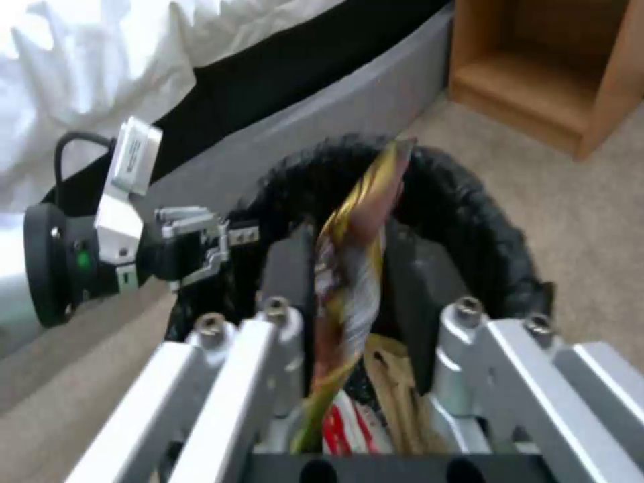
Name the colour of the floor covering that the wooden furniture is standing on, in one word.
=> Beige
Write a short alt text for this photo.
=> A robot gripper holds a shiny, colourful wrapper over a bin lined with a black bag, while another robot arm reaches in from the left.
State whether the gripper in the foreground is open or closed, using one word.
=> Closed
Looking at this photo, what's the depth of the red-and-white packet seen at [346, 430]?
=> The red-and-white packet seen at [346, 430] sits about 38.2 cm away.
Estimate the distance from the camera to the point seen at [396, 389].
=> 39.6 cm or so.
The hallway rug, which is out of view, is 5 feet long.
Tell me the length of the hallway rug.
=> The hallway rug is 5 feet long.
